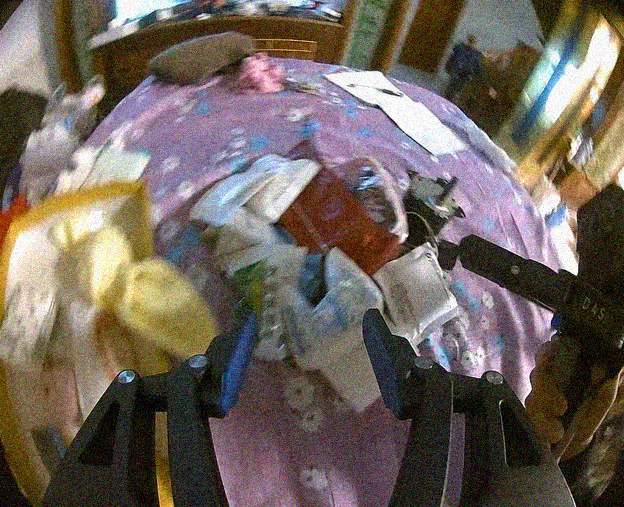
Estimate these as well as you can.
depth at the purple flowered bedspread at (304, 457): 0.135m.
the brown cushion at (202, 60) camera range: 0.352m.
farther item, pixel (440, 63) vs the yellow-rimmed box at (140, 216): Pixel (440, 63).
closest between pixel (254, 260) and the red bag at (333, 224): Pixel (254, 260).
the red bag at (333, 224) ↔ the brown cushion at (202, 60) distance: 0.448m.
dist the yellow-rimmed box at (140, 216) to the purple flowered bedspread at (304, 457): 0.225m.
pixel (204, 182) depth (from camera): 0.243m.
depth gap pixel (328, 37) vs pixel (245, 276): 0.647m.
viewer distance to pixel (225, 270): 0.195m.
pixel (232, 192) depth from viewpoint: 0.212m.
